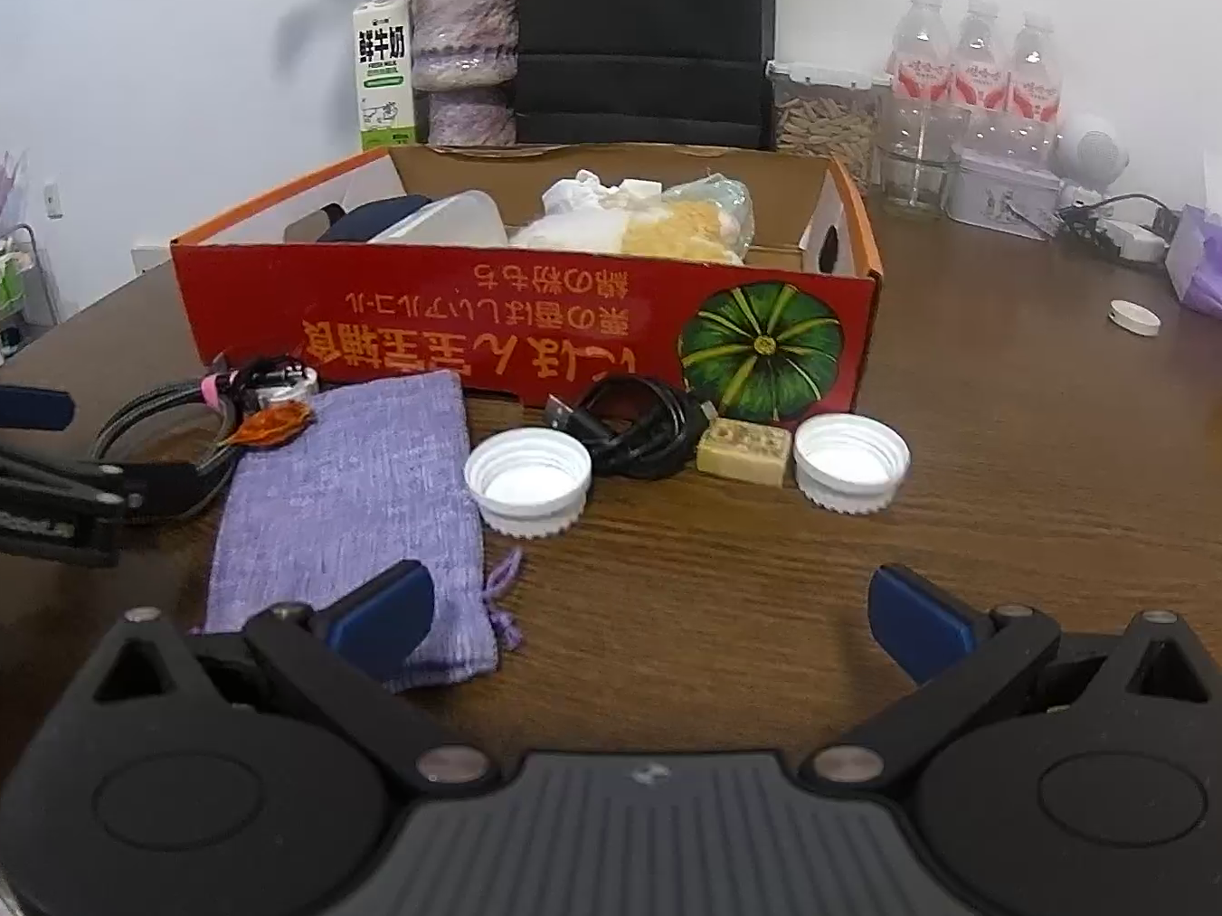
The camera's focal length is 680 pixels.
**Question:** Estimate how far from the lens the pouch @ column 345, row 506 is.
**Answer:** The pouch @ column 345, row 506 lies at roughly 21.2 centimetres from the camera.

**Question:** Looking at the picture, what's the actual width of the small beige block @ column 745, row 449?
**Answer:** The real-world width of the small beige block @ column 745, row 449 is close to 2.2 centimetres.

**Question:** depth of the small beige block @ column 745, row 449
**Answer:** Looking through the camera, the small beige block @ column 745, row 449 is about 23.8 centimetres away.

